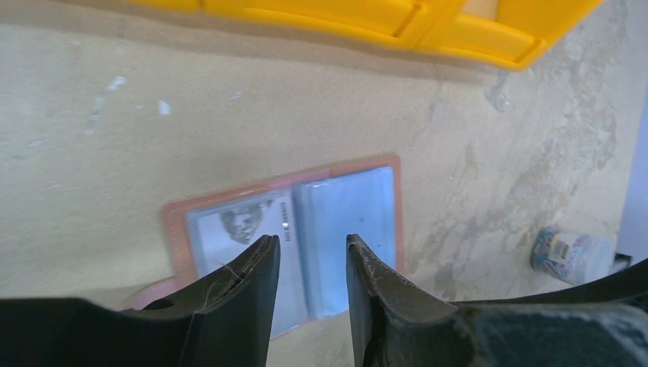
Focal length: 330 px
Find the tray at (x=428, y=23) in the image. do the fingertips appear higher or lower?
lower
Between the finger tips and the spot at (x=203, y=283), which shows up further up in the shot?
the finger tips
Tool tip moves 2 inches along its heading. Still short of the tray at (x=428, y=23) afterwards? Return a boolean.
true
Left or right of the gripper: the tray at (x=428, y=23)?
right
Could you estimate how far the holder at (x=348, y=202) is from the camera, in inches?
8.7
